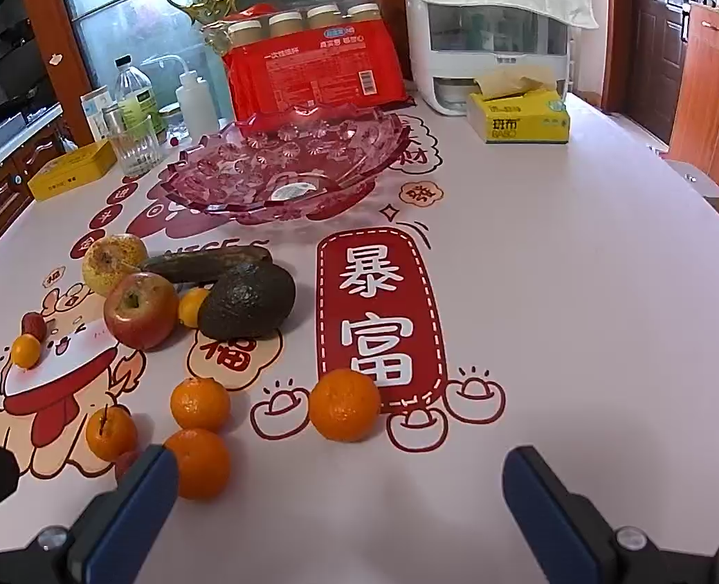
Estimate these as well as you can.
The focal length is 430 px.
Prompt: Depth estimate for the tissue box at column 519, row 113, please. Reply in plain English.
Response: Maybe 52.0 cm.

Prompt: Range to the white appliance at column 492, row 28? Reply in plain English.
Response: Looks like 53.4 cm.

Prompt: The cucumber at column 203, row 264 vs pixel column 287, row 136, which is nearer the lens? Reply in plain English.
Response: Pretty sure it's the cucumber at column 203, row 264.

